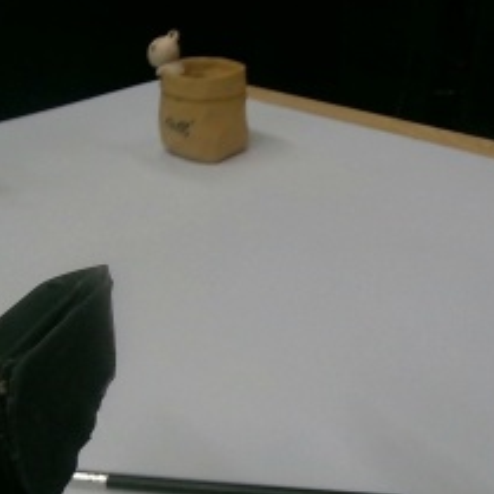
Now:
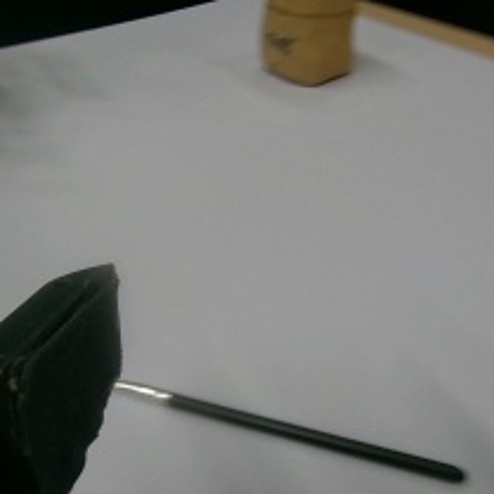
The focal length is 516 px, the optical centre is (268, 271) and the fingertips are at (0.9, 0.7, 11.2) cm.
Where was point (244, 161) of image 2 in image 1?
[156, 237]
